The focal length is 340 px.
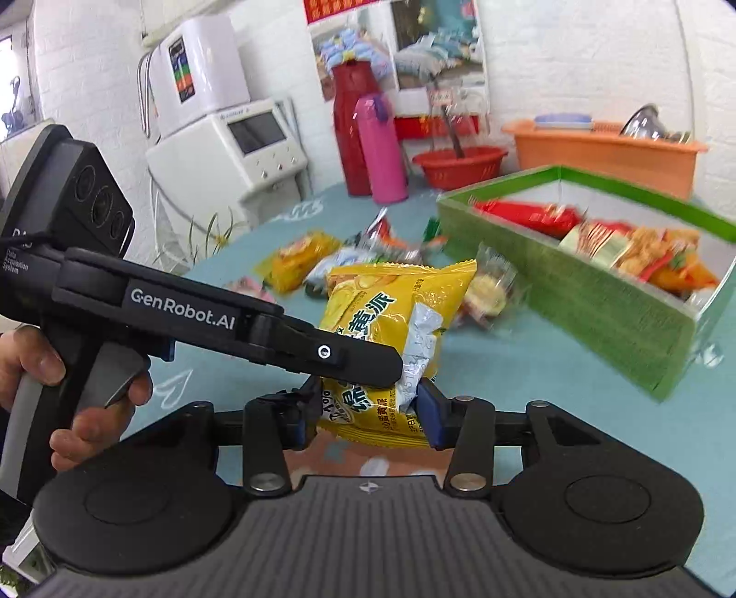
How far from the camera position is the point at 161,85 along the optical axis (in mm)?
665

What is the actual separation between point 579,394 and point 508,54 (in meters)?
0.642

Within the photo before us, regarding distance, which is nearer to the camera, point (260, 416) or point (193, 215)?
point (260, 416)

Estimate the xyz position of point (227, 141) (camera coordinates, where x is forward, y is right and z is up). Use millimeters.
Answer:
(664, -323, 355)

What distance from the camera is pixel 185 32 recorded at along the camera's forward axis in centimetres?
54.4

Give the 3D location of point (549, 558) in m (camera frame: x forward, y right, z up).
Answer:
(0.035, 0.026, -0.038)

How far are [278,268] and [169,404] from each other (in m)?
0.188

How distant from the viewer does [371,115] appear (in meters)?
0.509

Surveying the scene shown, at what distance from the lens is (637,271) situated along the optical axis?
0.179 m

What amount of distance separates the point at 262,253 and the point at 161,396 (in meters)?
0.299

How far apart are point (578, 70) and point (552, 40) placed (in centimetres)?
7.7

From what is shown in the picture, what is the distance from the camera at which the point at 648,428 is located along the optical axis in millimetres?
144

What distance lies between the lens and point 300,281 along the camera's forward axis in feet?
1.254

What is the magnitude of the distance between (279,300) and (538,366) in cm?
27.4

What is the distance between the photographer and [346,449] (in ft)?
0.639

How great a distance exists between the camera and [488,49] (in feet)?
1.690

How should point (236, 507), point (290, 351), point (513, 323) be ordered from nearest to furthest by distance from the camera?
point (236, 507) < point (290, 351) < point (513, 323)

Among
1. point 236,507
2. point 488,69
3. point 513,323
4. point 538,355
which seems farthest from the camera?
point 488,69

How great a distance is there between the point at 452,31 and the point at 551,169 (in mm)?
385

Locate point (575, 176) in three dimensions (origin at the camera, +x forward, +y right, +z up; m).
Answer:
(0.365, 0.262, 0.159)

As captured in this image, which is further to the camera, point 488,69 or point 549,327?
point 488,69

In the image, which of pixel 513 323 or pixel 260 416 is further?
pixel 513 323

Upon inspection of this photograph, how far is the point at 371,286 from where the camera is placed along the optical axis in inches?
5.58
